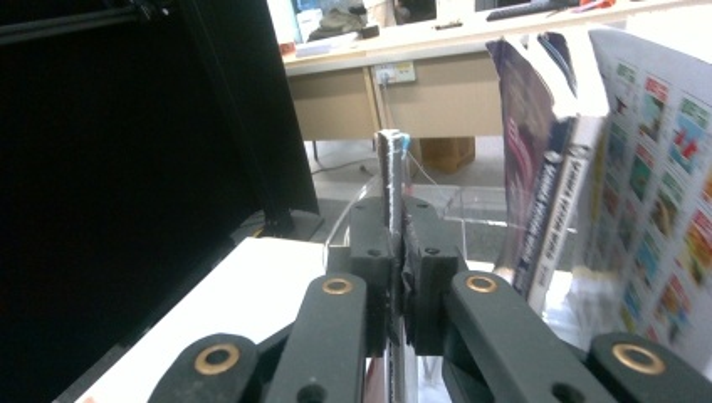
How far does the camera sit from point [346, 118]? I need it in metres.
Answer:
~1.752 metres
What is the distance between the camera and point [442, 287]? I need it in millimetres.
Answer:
~77 millimetres
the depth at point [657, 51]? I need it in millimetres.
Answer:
~169 millimetres
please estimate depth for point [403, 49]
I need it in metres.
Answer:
~1.445 metres
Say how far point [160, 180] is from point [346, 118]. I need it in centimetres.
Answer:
~85.8 centimetres
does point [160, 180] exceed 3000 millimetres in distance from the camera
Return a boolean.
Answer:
False
